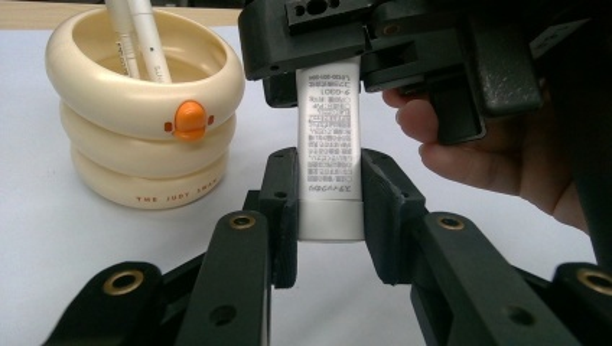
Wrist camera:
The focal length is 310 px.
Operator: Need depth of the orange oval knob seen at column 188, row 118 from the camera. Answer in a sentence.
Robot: The image puts the orange oval knob seen at column 188, row 118 at a depth of 15.6 centimetres.
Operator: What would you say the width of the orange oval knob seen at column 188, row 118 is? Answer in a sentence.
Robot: The physical width of the orange oval knob seen at column 188, row 118 comes out to 1.5 centimetres.
